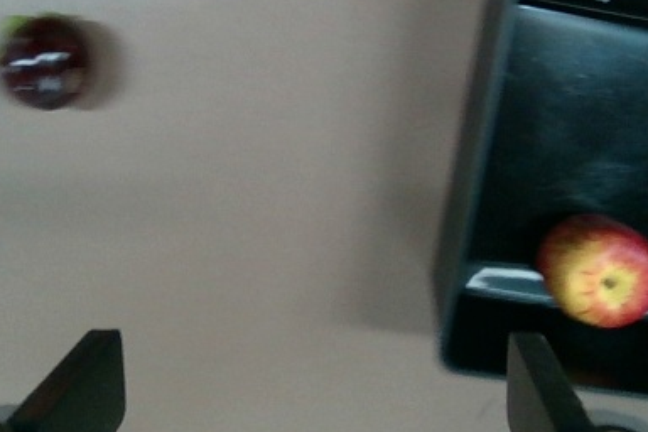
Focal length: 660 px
Pushing the apple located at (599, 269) away from the small dark fruit located at (44, 54): left or right, camera view? right
To push the small dark fruit located at (44, 54) away from the apple, which side of the small dark fruit located at (44, 54) does my hand go on, right or left, from the camera's view? right
If a grasp were aimed at the exact centre of this view, on which side of the tray located at (581, 120) would the gripper close, left or right? left
In top-left-origin pixel coordinates, is the y of the small dark fruit located at (44, 54) minus the y of the apple positive or negative? negative
Turn the image a quarter turn counterclockwise. Which of the small dark fruit located at (44, 54) or the apple would then be further left? the small dark fruit
